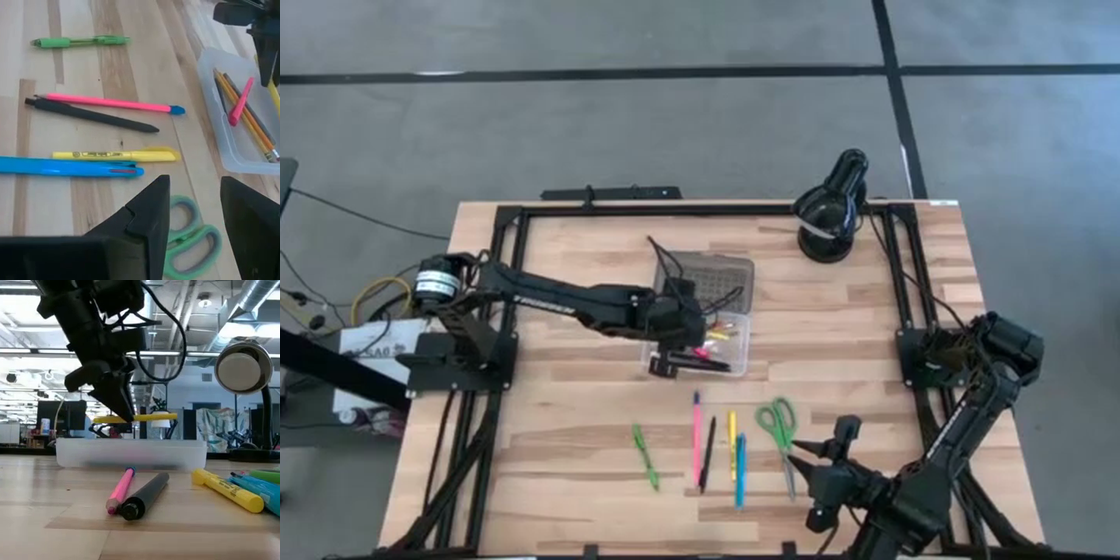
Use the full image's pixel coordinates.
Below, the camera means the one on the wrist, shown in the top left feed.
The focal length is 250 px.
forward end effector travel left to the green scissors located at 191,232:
112 millimetres
